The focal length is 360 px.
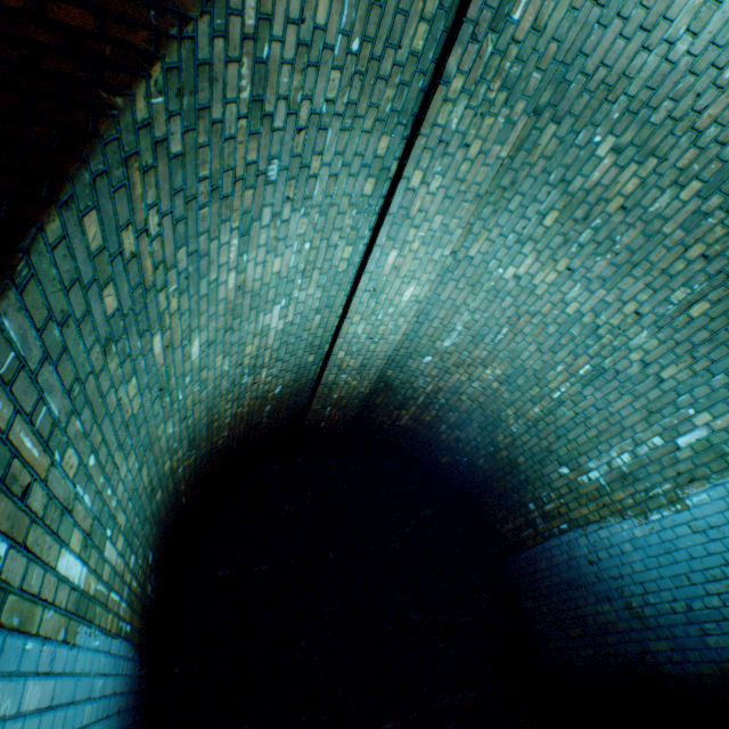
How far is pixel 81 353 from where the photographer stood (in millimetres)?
1312

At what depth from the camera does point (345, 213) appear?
299 cm

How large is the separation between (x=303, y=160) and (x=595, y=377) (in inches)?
141

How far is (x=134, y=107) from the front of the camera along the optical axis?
1240 millimetres

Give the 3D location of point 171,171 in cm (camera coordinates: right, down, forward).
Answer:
(-83, -83, 156)

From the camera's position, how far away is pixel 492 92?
98.7 inches

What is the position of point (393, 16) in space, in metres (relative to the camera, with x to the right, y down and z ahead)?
(0.16, -1.97, 2.06)

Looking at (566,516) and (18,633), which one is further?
(566,516)

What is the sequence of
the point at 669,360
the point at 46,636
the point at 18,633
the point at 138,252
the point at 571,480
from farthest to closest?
the point at 571,480
the point at 669,360
the point at 138,252
the point at 46,636
the point at 18,633

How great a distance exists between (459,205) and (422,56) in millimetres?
1126

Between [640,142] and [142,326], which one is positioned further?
[640,142]

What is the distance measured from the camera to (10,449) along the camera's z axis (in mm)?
944

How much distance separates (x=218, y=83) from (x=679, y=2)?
2.92 meters

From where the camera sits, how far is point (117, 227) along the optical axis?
136cm

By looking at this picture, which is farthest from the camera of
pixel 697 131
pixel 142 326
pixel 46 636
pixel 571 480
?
pixel 571 480

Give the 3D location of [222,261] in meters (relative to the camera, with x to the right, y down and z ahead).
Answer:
(-0.91, -0.66, 2.34)

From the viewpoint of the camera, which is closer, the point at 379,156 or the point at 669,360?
the point at 379,156

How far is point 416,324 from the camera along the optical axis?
4457mm

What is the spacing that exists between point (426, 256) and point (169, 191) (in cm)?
244

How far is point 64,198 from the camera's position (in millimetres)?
1047

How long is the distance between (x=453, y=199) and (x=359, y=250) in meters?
0.92

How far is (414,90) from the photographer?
2463 millimetres

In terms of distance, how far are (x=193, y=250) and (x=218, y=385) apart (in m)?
1.64
